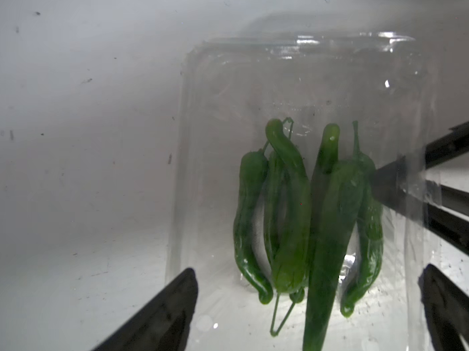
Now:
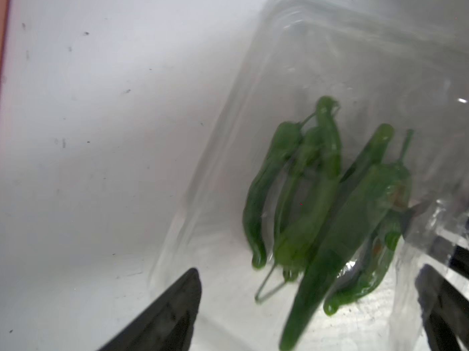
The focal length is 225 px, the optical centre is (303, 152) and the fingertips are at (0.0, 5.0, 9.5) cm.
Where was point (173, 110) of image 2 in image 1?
[140, 102]
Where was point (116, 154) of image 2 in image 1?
[76, 147]
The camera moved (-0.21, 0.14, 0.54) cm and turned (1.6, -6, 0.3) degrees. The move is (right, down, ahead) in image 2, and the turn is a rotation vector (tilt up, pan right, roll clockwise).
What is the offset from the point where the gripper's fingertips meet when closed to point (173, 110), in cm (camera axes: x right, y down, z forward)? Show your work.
Match in image 1: (140, 102)
Lens distortion: small
Corrected for the turn = (140, 102) rotated by (-1.6, 6, -0.3) degrees = (174, 112)
Shift in y = 112 - 110 = 2 px, too small to triangulate
Depth by eye ≈ 19.9 cm
Right of the camera ≈ -11.6 cm
Down from the camera ≈ -3.5 cm
Offset = (right, down, depth) - fingertips = (-11.6, -3.5, 19.9) - (0.0, 5.0, 9.5) = (-11.6, -8.5, 10.4) cm
Between the fingers? no
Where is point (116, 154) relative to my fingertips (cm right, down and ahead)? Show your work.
Match in image 1: (76, 147)
Lens distortion: small
Corrected for the turn = (76, 147) rotated by (-1.6, 6, -0.3) degrees = (119, 154)
Shift in x = 119 - 116 = 3 px, too small to triangulate
Depth by eye ≈ 20.9 cm
Right of the camera = (x - centre x) × depth / focal length = (116 - 303) × 20.9 / 225 = -17.4 cm
Down from the camera = (y - centre y) × depth / focal length = (154 - 152) × 20.9 / 225 = 0.2 cm
Offset = (right, down, depth) - fingertips = (-17.4, 0.2, 20.9) - (0.0, 5.0, 9.5) = (-17.4, -4.8, 11.4) cm
Between the fingers? no
